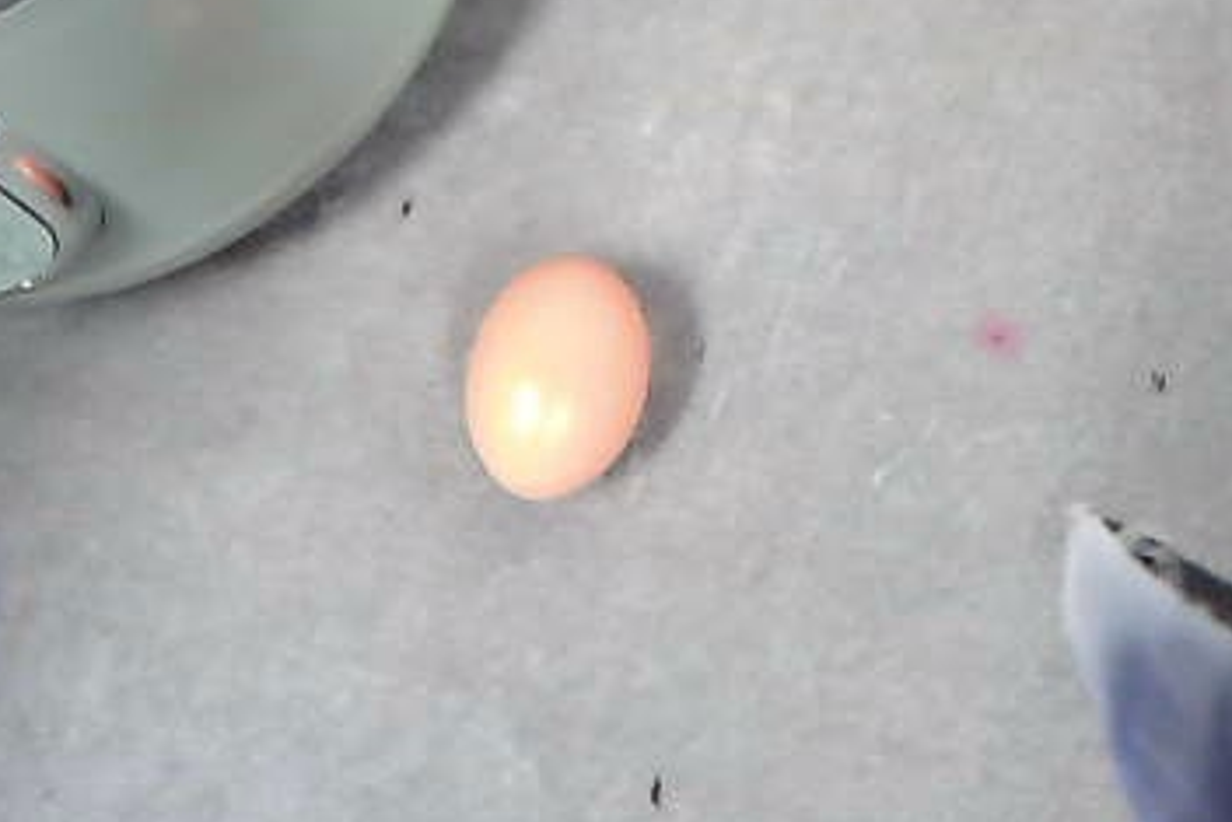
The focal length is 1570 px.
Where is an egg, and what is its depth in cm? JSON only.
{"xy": [558, 376], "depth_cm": 36.1}
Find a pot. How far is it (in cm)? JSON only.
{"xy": [260, 5], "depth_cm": 35.4}
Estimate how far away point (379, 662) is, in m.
0.380
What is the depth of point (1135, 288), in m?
0.373
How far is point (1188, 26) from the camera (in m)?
0.395
